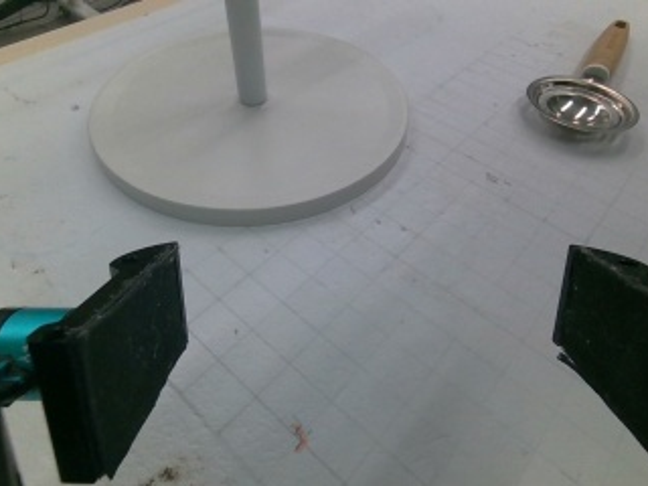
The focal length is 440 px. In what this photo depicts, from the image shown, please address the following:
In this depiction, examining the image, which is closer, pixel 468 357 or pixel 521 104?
pixel 468 357

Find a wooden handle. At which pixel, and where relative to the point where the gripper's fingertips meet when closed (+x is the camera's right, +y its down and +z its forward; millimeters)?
[606,49], offset (216, -161, 235)

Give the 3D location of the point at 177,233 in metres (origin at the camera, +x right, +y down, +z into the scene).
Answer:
(-0.078, -0.005, 0.232)

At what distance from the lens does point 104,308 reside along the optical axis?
6.9 cm

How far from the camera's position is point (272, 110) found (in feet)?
0.949

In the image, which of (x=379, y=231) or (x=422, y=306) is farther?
(x=379, y=231)

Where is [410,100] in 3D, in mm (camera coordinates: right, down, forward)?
(63, -105, 322)

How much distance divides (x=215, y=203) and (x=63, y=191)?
0.309 feet

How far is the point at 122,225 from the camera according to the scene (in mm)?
235

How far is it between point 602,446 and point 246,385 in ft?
0.466

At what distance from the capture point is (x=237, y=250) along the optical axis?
22.6 centimetres

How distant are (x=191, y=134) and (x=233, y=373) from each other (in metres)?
0.157

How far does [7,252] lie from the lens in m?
0.221

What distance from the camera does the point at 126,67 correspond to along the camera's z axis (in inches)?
12.46

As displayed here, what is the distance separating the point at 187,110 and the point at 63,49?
0.517ft

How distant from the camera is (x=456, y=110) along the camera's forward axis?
315 mm

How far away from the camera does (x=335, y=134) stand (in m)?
0.276

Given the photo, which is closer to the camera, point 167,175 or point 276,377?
point 276,377
